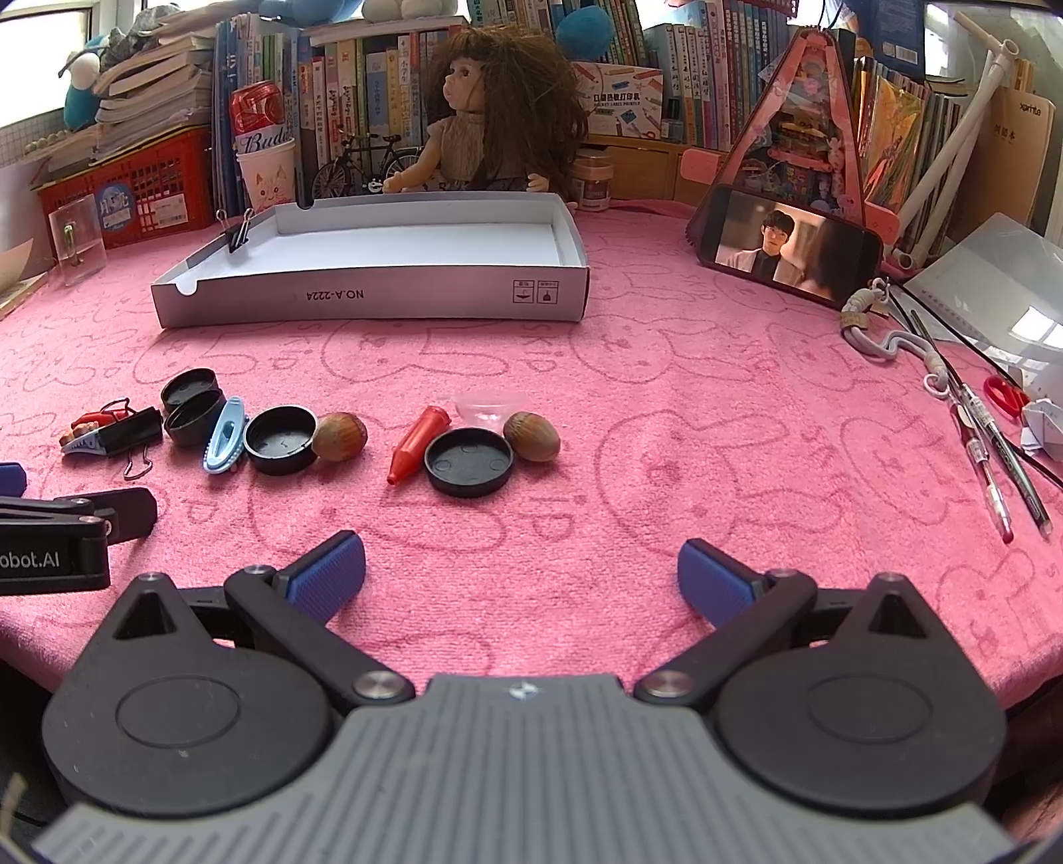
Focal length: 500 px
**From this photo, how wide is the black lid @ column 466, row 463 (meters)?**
0.034 meters.

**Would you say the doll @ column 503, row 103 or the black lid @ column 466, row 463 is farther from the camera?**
The doll.

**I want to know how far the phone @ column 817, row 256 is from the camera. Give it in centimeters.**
35.9 centimeters.

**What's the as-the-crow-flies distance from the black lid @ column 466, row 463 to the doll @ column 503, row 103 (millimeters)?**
401 millimeters.

